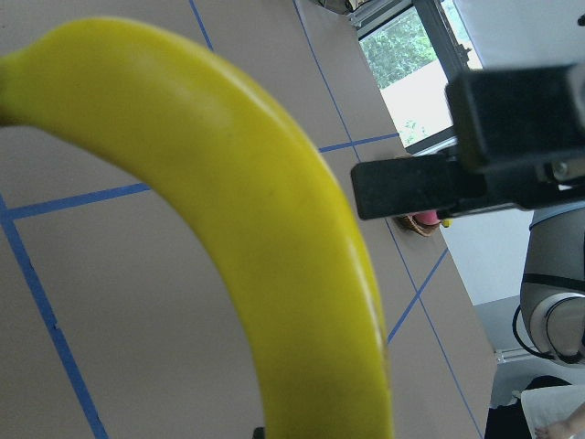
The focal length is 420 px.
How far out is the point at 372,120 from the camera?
1.198 meters

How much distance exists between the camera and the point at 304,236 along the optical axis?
0.101 m

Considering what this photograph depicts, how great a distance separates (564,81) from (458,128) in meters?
0.027

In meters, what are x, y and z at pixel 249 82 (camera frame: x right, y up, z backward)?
(-0.011, 0.037, -0.114)

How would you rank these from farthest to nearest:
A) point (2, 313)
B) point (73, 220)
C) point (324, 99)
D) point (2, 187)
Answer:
point (324, 99), point (73, 220), point (2, 187), point (2, 313)

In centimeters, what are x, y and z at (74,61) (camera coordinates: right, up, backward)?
(-5.4, 4.0, -10.5)

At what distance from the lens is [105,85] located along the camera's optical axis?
102 millimetres

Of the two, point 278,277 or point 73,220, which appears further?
point 73,220

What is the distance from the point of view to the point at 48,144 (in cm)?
40.9

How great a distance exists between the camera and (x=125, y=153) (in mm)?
107

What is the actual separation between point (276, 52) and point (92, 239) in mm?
599

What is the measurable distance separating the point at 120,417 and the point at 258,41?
688 mm

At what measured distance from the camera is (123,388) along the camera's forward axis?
388 mm

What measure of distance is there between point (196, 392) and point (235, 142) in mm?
410

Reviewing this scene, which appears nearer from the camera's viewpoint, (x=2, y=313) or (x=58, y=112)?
(x=58, y=112)

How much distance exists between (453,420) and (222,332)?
709 mm

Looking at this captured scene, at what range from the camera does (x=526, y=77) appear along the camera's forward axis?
93mm

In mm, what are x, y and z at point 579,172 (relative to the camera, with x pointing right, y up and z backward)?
(85, 15, -126)

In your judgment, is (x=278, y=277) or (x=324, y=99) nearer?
(x=278, y=277)

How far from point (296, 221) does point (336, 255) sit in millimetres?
13

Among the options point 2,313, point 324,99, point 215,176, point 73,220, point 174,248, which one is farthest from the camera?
point 324,99

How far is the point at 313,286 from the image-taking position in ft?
0.331

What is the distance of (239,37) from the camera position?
0.763m
